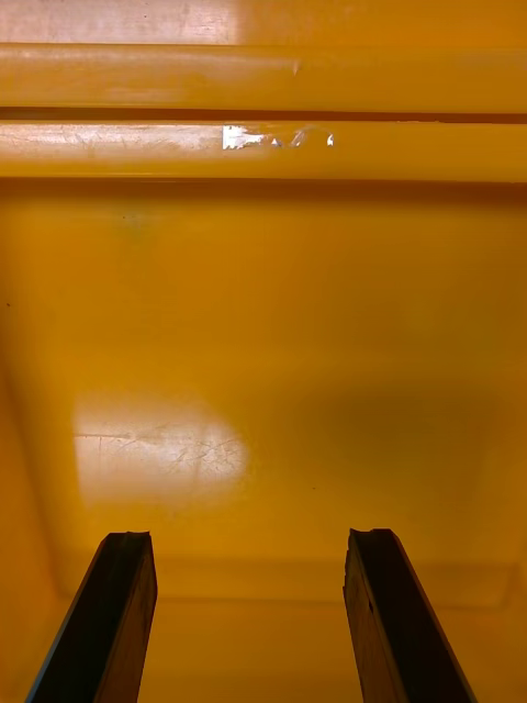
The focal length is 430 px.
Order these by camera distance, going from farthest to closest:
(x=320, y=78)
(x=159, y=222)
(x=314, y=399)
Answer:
1. (x=314, y=399)
2. (x=159, y=222)
3. (x=320, y=78)

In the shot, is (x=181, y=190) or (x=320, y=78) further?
(x=181, y=190)

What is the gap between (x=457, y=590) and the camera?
27.8 centimetres

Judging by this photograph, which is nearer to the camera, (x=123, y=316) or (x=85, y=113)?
(x=85, y=113)

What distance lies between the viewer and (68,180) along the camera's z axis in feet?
0.43

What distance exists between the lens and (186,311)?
209mm

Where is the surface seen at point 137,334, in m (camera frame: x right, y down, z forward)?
(-0.057, -0.003, 0.215)

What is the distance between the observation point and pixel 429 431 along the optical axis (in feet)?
0.76

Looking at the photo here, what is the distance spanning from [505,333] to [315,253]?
4.02 inches

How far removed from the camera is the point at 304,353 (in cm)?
21.6

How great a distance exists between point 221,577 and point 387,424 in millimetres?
150

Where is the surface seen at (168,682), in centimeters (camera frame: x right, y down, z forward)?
(-4.9, 20.0, 24.9)

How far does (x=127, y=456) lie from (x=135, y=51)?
7.74 inches

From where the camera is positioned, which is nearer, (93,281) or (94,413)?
(93,281)

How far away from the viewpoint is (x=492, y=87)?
0.370 feet

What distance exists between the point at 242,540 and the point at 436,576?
12.7cm

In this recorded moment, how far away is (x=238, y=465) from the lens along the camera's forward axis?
0.24 metres

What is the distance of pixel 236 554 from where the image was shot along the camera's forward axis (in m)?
0.27

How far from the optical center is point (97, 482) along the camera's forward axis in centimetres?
25.1

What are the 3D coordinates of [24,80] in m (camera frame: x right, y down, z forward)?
(-0.062, -0.070, 0.115)

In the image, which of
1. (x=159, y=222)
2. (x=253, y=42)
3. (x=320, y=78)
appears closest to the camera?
(x=320, y=78)

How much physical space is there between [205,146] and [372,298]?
11.4 cm

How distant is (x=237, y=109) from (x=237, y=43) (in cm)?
7.2
